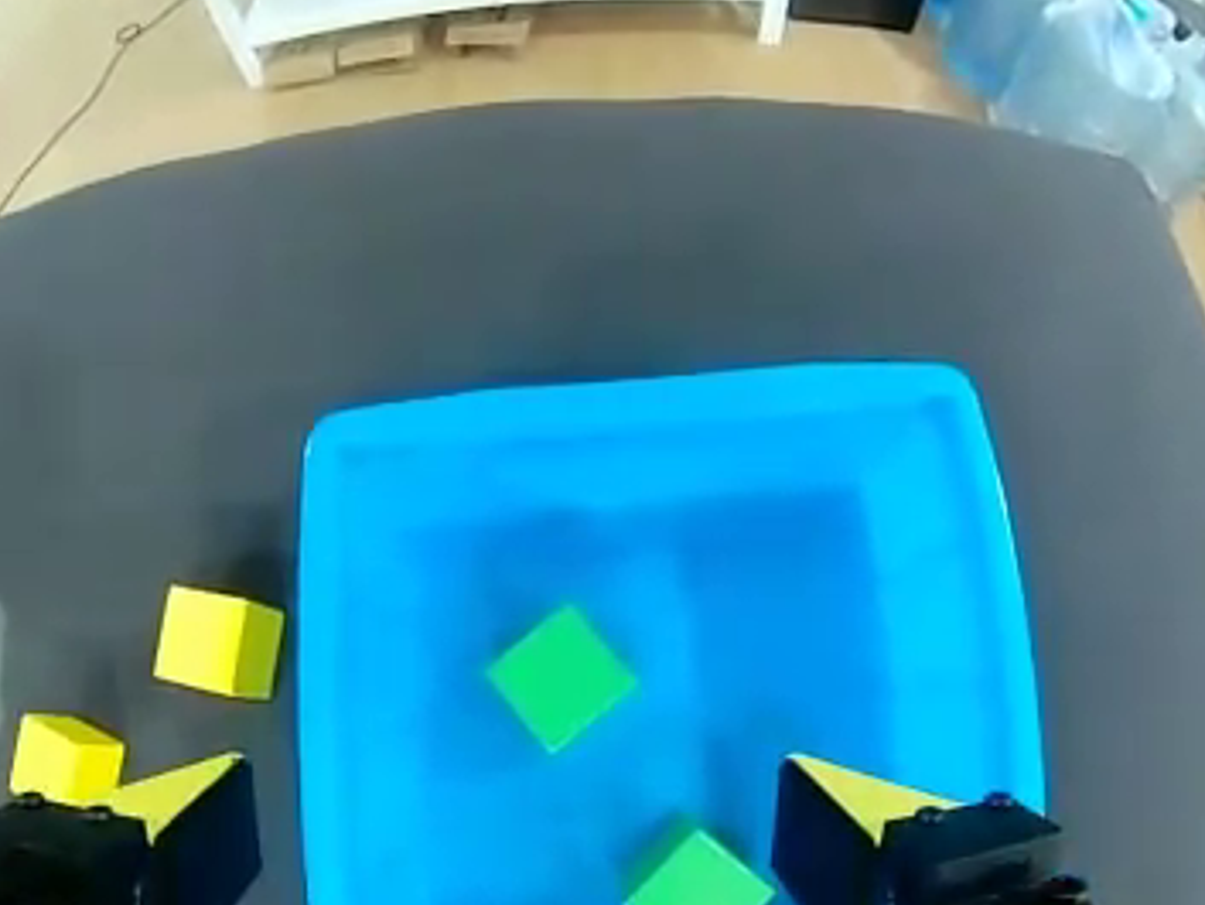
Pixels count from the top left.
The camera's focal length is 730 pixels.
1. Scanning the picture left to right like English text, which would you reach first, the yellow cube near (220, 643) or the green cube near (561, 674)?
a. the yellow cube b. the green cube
a.
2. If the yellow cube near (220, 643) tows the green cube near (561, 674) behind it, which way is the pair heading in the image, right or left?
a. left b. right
a.
